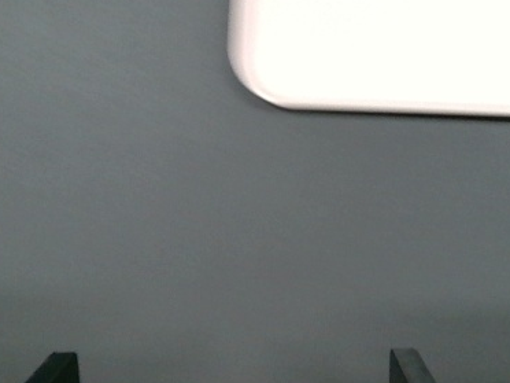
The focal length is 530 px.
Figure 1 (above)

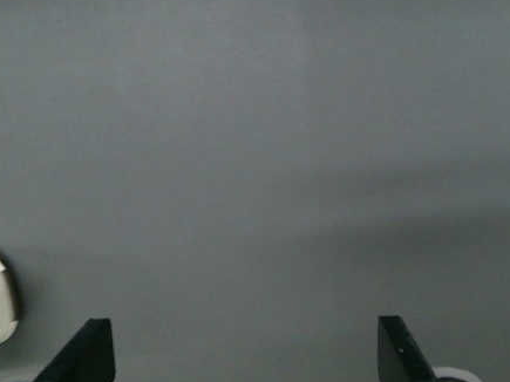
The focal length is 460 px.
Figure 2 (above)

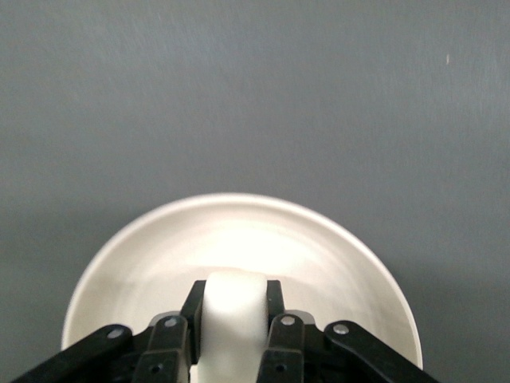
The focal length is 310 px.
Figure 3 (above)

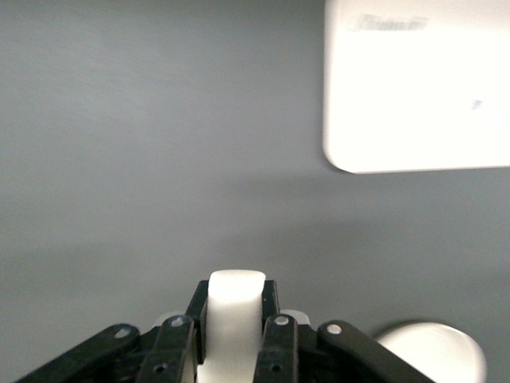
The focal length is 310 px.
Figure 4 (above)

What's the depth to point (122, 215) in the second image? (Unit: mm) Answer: 564 mm
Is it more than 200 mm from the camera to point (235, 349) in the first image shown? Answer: yes
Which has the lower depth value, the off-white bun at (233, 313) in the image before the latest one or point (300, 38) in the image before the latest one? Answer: the off-white bun at (233, 313) in the image before the latest one
